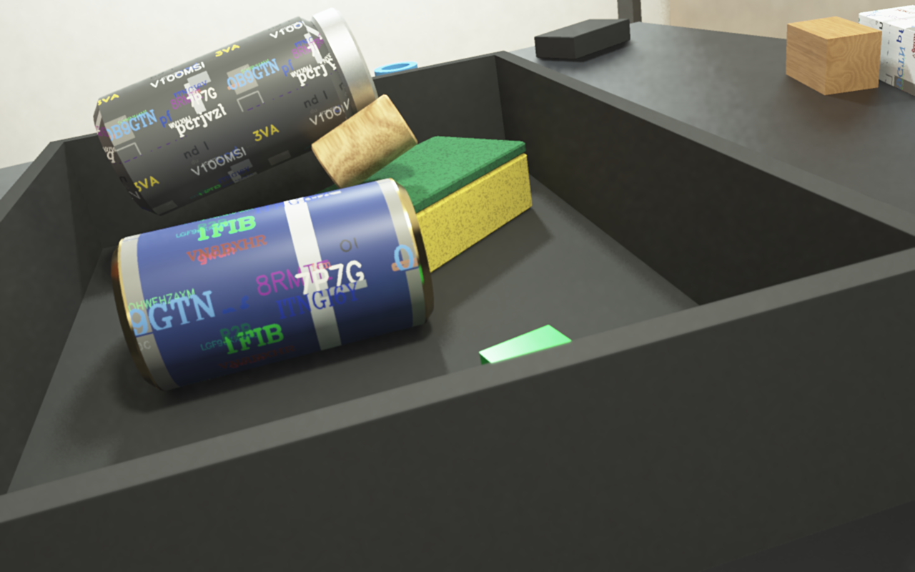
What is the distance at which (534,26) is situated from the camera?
3.460 m

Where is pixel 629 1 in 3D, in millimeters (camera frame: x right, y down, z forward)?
(672, -1111, 3160)

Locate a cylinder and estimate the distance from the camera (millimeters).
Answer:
(364, 144), 404 millimeters

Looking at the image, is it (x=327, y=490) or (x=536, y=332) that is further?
(x=536, y=332)

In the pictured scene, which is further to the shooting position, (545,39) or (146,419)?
(545,39)

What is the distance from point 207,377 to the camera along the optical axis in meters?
0.335

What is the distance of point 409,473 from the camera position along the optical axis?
182mm

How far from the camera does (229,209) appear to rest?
0.540 meters

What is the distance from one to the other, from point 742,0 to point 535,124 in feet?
1.825

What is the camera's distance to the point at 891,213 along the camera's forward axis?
0.228 m

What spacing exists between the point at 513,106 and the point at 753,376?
0.366m

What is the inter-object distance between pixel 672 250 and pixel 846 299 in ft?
0.531

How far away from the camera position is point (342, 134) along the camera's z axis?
0.406 m

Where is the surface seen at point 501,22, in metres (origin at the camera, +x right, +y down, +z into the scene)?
(0.186, -1.115, 3.423)

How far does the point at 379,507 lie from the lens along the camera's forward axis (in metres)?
0.184

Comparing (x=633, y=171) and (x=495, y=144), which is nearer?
(x=633, y=171)

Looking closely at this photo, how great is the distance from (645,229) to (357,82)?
6.39 inches

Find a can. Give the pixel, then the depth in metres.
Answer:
(271, 283), 0.317 metres

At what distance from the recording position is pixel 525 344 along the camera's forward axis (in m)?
0.280
